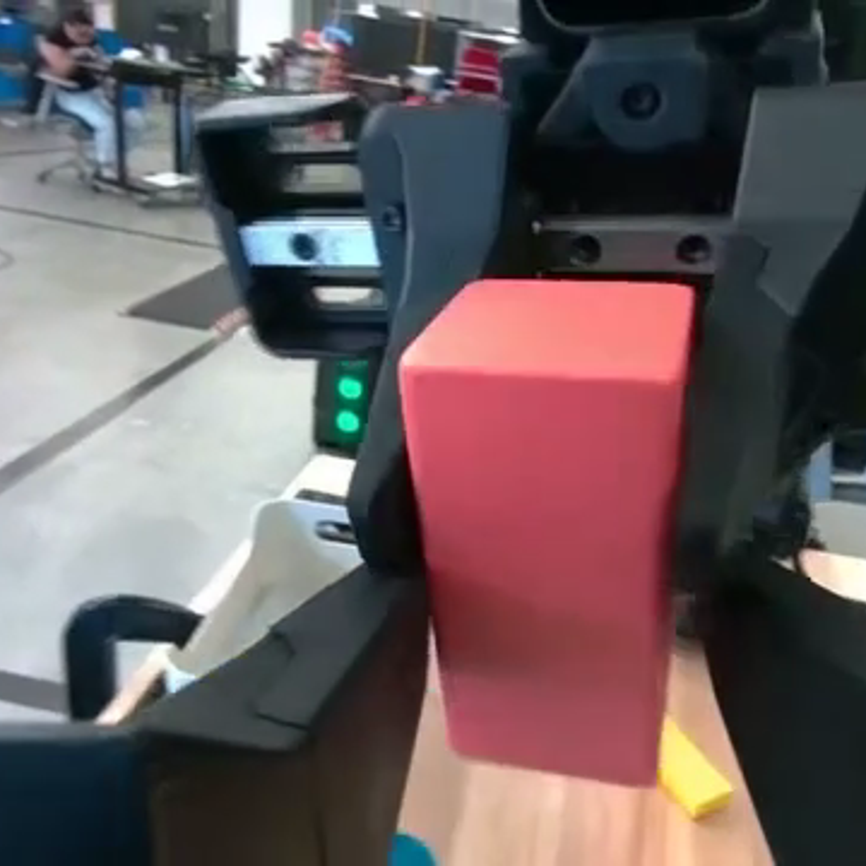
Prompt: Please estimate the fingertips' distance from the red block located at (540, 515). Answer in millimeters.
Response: About 23 millimeters from the red block located at (540, 515).

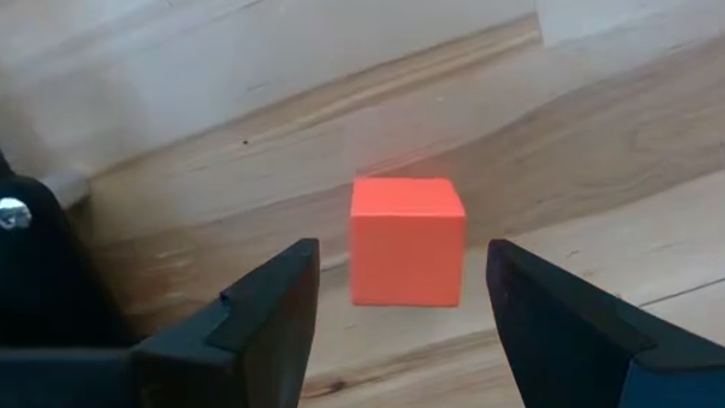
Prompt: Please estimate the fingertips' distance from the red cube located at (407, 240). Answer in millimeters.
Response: About 10 millimeters from the red cube located at (407, 240).

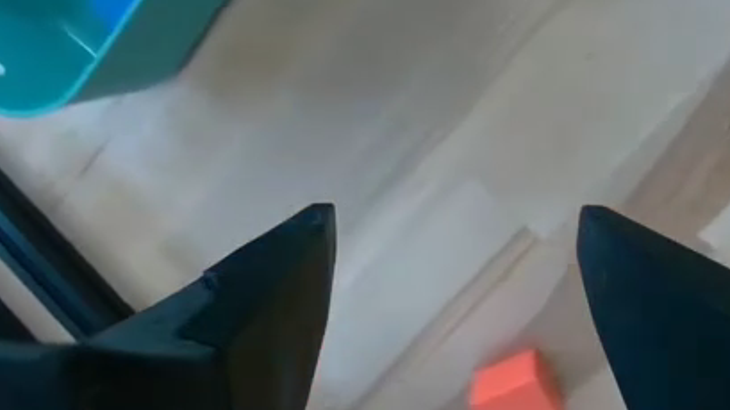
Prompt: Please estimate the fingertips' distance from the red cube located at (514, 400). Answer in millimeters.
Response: About 160 millimeters from the red cube located at (514, 400).

